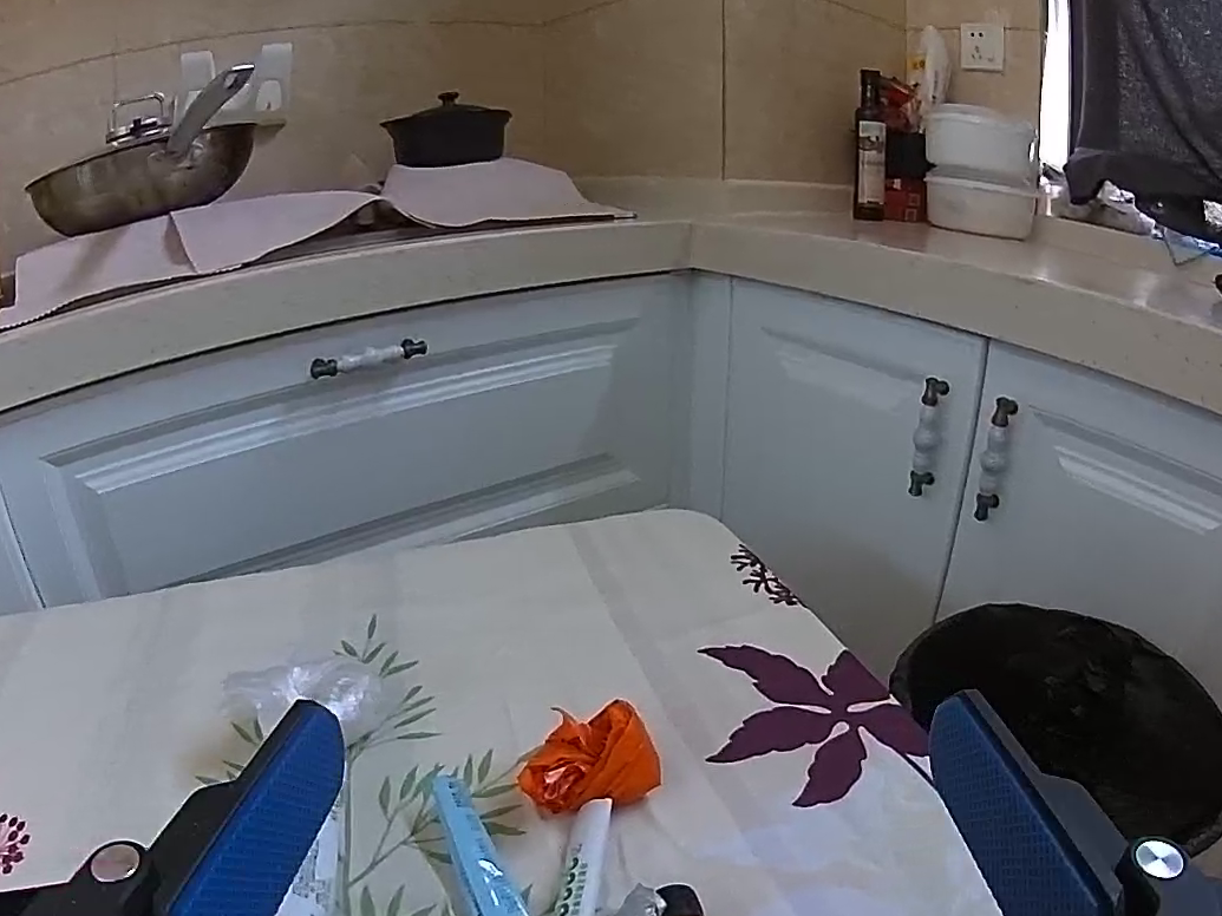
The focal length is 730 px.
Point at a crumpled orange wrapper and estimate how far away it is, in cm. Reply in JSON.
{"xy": [595, 759], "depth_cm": 27.8}
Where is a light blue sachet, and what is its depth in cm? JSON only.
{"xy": [485, 877], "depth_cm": 23.8}
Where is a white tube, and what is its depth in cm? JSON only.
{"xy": [574, 907], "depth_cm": 22.3}
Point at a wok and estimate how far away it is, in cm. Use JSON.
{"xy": [141, 175], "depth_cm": 58.6}
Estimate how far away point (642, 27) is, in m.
0.935
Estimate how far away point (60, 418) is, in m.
0.486
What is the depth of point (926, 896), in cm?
23.2
